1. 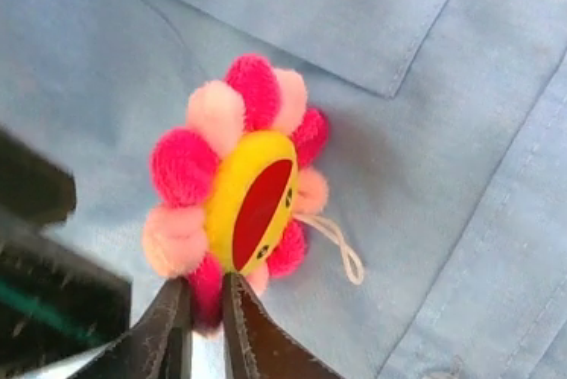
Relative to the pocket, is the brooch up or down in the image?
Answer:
Down
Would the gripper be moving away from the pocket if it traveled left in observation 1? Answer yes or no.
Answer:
Yes
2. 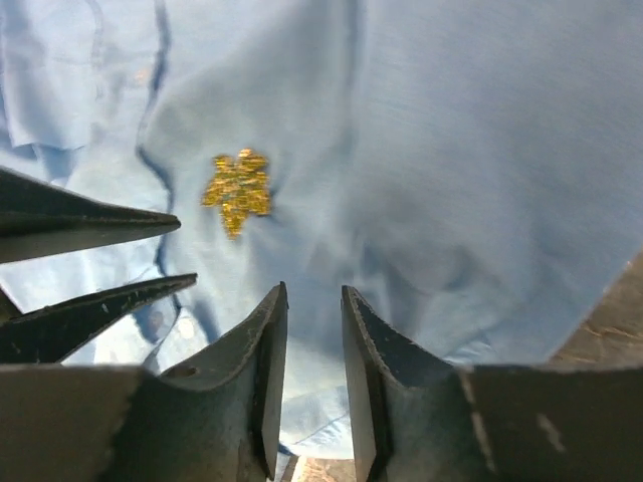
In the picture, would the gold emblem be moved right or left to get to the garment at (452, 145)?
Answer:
Right
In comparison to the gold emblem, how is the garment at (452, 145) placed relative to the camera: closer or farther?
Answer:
Closer
